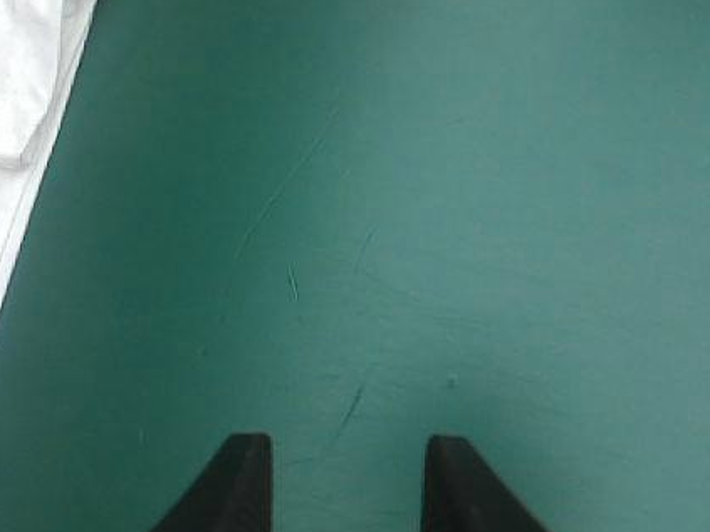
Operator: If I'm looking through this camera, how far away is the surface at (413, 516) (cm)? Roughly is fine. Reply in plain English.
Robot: Roughly 32 cm.
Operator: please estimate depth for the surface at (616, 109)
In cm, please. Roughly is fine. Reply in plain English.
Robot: Somewhere near 33 cm.
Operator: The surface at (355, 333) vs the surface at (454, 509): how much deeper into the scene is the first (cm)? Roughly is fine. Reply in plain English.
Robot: Roughly 24 cm farther from the camera.
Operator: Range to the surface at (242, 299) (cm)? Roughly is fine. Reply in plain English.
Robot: Maybe 34 cm.
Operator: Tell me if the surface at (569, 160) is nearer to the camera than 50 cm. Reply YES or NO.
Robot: YES.
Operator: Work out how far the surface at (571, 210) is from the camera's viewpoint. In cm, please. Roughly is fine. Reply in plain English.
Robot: Roughly 33 cm from the viewpoint.
